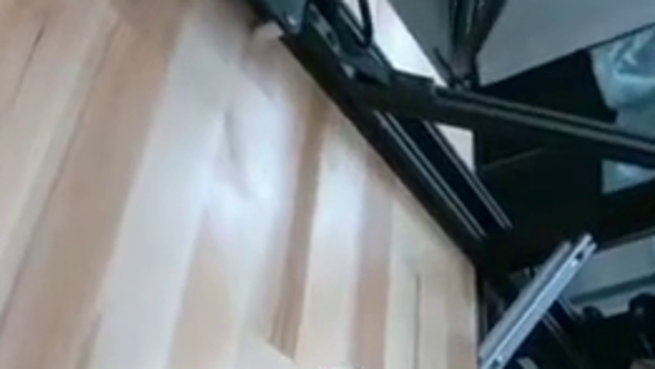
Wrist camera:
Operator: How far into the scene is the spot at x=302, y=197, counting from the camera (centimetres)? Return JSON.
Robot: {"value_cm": 51.9}
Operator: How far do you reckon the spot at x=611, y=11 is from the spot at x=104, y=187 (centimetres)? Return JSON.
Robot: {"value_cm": 297.7}
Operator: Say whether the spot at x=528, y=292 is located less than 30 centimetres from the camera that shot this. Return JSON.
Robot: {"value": false}
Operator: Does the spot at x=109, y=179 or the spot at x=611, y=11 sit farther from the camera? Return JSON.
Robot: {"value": "spot at x=611, y=11"}
